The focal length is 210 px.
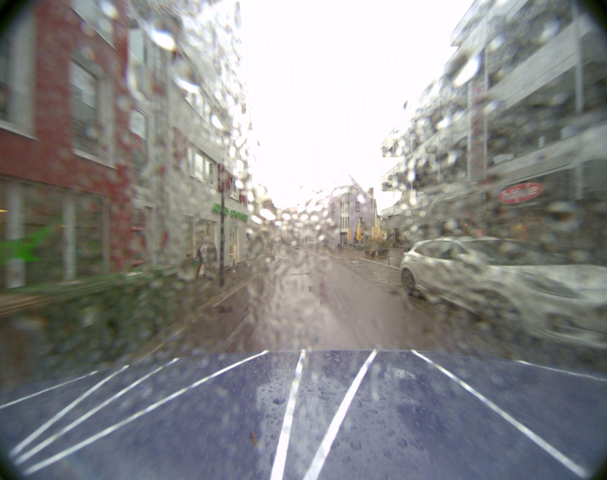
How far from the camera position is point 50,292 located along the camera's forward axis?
3.82m

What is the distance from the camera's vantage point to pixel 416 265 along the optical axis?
530cm

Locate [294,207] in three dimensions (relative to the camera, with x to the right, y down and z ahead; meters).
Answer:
(-3.62, -12.28, 75.29)

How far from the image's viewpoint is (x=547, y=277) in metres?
3.03

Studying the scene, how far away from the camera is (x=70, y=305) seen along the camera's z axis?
2.24 meters

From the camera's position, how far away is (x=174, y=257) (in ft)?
22.6

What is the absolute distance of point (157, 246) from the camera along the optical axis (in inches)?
252

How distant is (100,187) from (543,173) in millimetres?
11927

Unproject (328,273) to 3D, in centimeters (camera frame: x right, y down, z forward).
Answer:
(115, 150, 1038)

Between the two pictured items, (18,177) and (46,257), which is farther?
(46,257)

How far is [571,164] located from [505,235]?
17.4 feet

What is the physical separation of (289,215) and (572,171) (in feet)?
220

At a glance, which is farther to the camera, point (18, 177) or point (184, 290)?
point (184, 290)

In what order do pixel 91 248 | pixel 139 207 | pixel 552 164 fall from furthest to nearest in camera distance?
pixel 552 164
pixel 139 207
pixel 91 248

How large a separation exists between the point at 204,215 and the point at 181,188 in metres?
1.74

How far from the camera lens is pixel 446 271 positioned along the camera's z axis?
13.7 ft

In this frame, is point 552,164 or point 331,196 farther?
point 331,196

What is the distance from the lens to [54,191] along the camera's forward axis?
3733mm

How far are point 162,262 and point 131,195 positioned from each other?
2070mm

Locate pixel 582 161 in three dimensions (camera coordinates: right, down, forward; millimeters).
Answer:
(7631, -2210, 5848)

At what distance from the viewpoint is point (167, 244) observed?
21.6 feet

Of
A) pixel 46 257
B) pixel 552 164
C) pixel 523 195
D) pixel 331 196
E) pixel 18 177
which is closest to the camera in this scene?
pixel 18 177

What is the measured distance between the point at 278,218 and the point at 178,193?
64.5 metres
